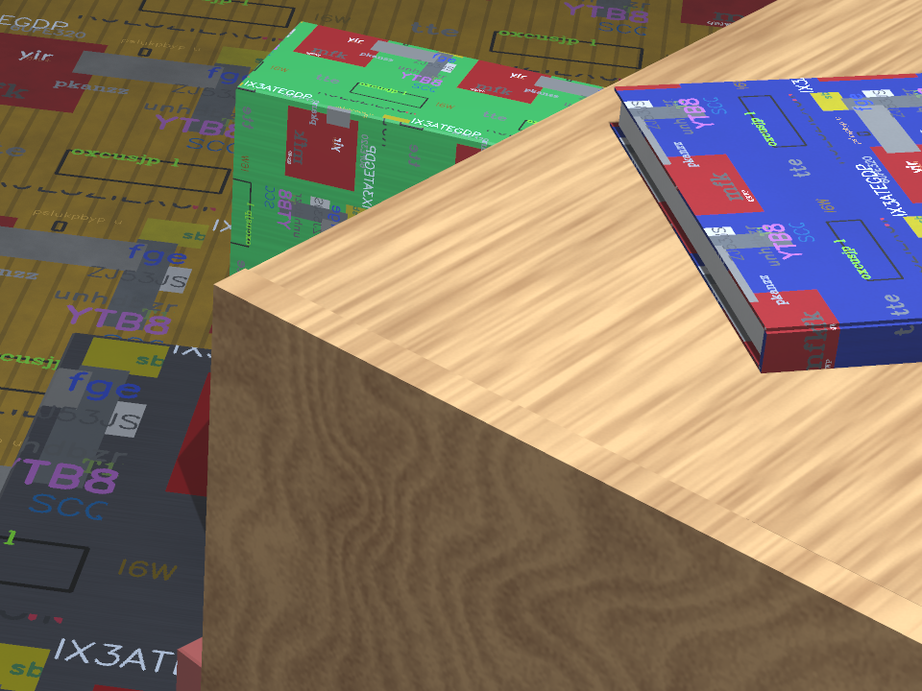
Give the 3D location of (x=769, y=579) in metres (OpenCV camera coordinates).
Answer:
(0.067, 0.051, 0.611)

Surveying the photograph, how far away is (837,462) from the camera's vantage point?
648 mm

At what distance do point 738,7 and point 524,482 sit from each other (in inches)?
100.82

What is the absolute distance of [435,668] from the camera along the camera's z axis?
2.278 feet

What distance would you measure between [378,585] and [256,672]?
0.062 m

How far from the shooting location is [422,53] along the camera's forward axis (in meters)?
1.063

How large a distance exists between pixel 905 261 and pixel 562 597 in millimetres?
129

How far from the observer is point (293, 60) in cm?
104.9

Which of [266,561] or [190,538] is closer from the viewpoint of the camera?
[266,561]

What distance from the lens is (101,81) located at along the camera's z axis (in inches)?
113.65

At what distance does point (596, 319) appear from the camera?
2.278 ft

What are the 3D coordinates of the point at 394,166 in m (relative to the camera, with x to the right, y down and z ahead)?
(-0.024, -0.065, 1.022)

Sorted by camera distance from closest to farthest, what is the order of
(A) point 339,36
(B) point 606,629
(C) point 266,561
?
(B) point 606,629 < (C) point 266,561 < (A) point 339,36

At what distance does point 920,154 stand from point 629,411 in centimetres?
14.5

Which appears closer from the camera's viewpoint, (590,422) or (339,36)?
(590,422)

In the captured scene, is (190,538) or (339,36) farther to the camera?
(190,538)

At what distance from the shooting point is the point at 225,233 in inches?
103.80

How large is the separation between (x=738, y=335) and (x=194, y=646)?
37.4 cm

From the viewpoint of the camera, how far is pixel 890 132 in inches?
30.17

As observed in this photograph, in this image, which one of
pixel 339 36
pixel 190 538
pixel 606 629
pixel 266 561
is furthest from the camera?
pixel 190 538

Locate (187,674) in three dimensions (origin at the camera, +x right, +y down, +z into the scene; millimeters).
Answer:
(-98, 118, 1009)

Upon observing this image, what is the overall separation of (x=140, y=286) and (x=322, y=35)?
149.4 cm

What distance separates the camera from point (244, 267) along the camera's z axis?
3.498 ft
